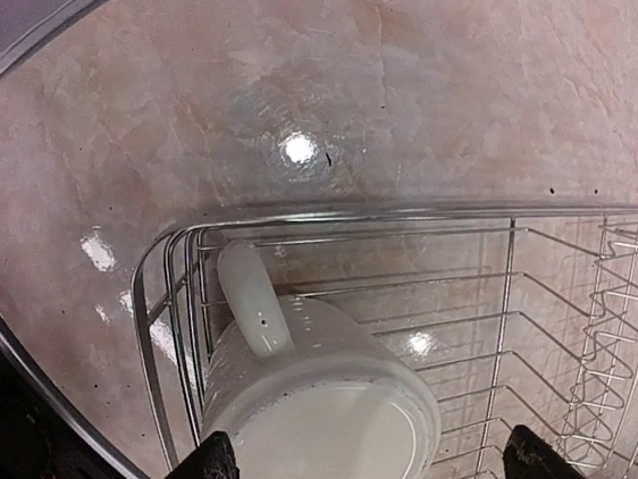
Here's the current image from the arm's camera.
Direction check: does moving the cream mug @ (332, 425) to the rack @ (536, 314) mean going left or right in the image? Right
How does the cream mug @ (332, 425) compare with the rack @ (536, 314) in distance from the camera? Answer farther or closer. Closer
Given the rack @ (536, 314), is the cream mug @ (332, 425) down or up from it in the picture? Down
